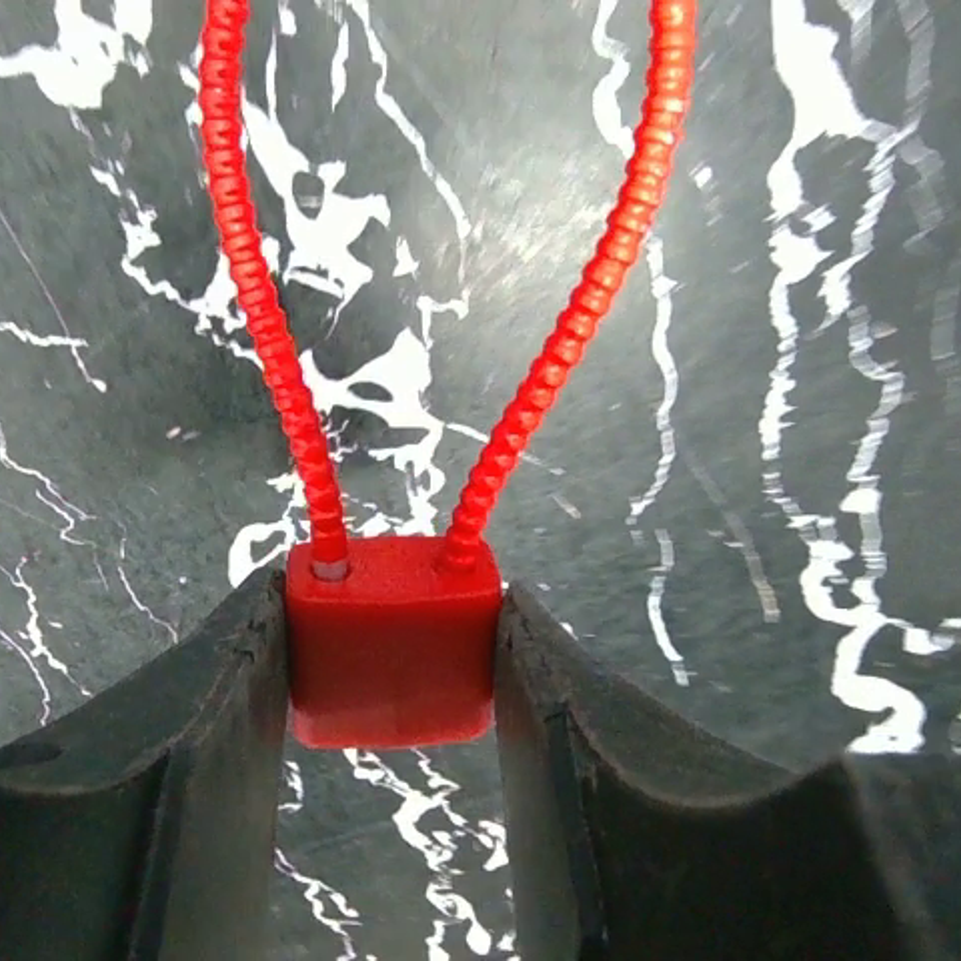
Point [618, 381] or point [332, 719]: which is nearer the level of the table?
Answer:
point [618, 381]
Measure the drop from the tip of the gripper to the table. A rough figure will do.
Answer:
5 cm
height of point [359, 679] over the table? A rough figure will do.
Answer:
7 cm
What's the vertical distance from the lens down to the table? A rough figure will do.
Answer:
17 cm
